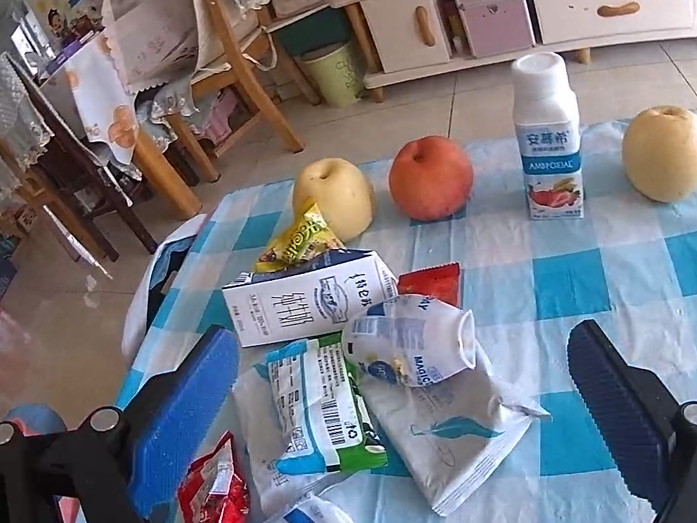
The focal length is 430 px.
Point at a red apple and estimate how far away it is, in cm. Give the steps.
Location: (432, 170)
Endpoints: (389, 188), (472, 168)
Apparent span = √((472 − 389)² + (188 − 168)²) = 85 px
Actual span ≈ 7.7 cm
Depth = focal length × actual span / apparent span = 430 × 7.7 / 85 = 39.0 cm
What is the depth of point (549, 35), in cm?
124.5
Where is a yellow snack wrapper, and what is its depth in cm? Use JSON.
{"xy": [306, 238], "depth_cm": 34.8}
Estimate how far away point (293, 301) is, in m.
0.319
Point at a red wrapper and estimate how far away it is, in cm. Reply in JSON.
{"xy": [214, 500], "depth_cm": 22.4}
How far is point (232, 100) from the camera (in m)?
1.904
